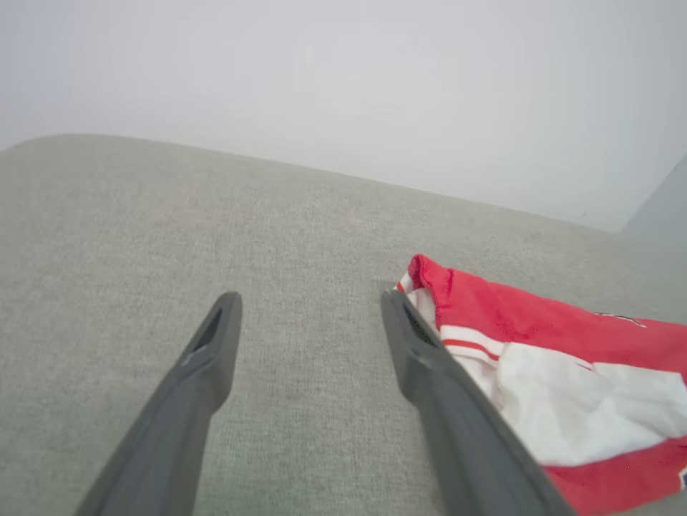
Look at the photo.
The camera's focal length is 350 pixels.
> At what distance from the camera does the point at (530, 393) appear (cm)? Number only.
19.1
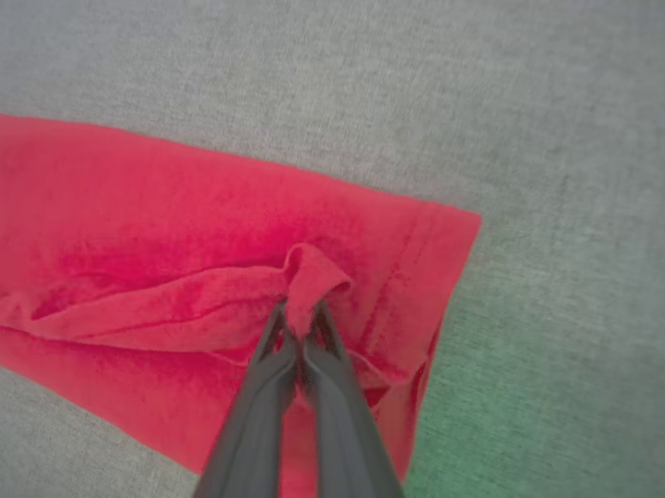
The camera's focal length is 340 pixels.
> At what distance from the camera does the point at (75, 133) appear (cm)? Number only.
13.7
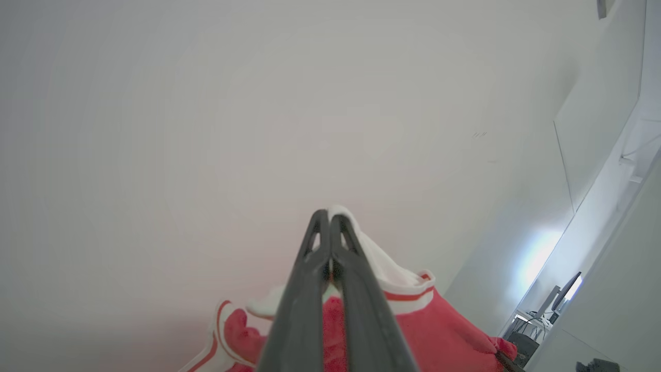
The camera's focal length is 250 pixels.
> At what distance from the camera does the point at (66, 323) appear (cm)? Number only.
21.9
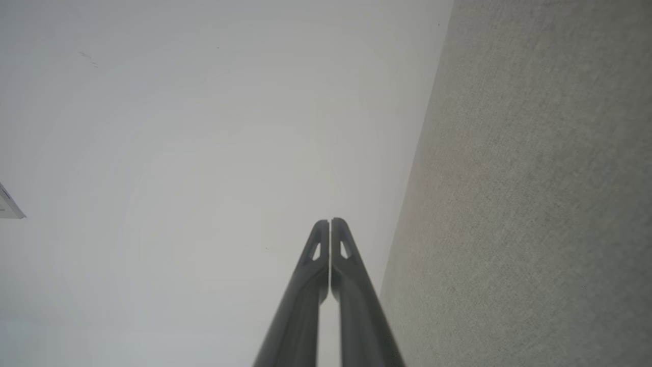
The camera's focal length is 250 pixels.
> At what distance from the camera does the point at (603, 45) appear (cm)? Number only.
12.0
